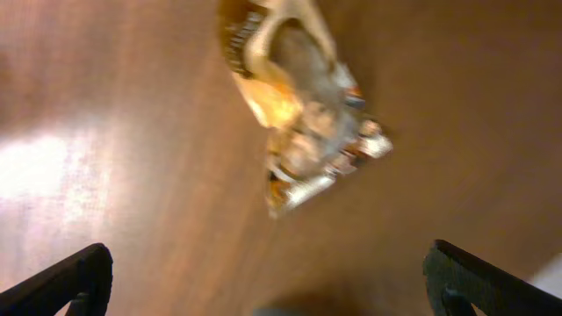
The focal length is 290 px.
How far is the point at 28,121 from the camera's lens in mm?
281

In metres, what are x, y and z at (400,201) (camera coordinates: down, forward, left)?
(0.051, 0.341, -0.143)

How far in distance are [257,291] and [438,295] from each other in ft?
1.158

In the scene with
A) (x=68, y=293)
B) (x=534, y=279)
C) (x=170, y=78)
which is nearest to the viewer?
(x=68, y=293)

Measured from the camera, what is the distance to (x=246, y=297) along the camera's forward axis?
0.403 m

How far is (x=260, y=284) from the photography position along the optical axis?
1.292 ft

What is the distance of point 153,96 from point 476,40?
0.310 metres

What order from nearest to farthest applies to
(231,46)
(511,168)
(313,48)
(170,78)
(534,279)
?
(231,46)
(313,48)
(170,78)
(511,168)
(534,279)

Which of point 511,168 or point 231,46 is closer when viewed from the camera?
point 231,46

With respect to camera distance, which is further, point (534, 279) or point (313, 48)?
point (534, 279)

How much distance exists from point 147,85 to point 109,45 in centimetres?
4.5

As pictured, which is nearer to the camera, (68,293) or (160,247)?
(68,293)

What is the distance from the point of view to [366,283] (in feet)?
1.315

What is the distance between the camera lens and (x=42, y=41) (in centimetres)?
25.0

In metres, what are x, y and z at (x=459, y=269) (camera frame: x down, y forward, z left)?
(0.030, 0.077, -0.049)

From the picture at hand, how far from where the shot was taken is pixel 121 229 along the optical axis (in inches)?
13.54

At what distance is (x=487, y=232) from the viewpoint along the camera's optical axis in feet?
1.207

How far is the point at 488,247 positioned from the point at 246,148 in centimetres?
35.1

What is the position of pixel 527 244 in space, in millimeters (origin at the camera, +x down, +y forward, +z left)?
(116, 380, -331)

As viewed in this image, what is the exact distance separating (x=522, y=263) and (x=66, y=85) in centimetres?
59.9

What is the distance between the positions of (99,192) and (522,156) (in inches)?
18.95

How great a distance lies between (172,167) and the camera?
309 mm

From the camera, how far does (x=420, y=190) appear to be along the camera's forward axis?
335 mm
